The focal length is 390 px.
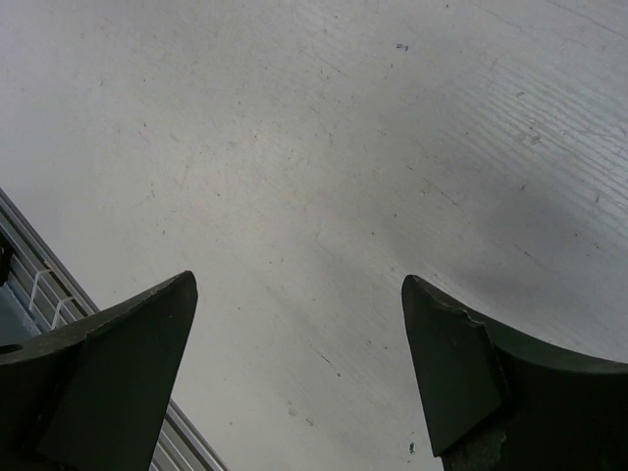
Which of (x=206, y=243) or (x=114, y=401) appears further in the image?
(x=206, y=243)

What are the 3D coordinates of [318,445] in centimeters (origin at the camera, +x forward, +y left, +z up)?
(27.2, -0.3, -14.6)

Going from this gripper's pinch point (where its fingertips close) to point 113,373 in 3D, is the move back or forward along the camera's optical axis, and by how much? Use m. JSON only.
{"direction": "back", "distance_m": 0.060}

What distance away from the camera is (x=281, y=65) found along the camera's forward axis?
0.239m

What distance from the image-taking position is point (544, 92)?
0.172m

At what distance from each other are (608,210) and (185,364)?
317mm

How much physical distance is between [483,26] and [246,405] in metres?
0.294

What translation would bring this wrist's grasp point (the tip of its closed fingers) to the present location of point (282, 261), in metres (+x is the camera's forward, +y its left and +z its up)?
(0.113, 0.016, 0.003)

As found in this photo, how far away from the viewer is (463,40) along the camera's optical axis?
18.5 cm

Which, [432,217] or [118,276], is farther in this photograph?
[118,276]

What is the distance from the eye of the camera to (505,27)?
0.175m

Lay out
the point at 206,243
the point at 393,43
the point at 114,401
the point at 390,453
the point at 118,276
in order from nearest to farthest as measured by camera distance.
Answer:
the point at 114,401 < the point at 393,43 < the point at 390,453 < the point at 206,243 < the point at 118,276

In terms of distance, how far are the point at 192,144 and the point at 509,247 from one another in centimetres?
22.5

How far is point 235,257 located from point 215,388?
0.389 ft

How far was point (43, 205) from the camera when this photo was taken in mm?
420

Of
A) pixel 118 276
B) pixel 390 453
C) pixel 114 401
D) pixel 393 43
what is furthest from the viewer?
pixel 118 276

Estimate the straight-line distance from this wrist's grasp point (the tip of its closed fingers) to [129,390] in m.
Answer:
0.070

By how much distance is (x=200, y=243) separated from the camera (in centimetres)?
30.0

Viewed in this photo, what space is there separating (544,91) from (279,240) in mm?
169

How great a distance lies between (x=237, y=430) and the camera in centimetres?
31.3

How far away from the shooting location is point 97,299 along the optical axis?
392 millimetres

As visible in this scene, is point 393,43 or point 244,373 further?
point 244,373

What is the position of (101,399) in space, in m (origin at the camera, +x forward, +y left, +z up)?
(0.084, 0.047, -0.035)

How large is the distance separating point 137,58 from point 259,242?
0.600 ft

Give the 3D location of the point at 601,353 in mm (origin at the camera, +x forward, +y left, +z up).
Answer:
(176, -133, -52)

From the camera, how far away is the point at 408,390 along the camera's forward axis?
0.229m

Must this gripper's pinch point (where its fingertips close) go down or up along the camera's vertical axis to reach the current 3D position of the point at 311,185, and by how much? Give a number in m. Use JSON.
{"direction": "up", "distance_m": 0.051}
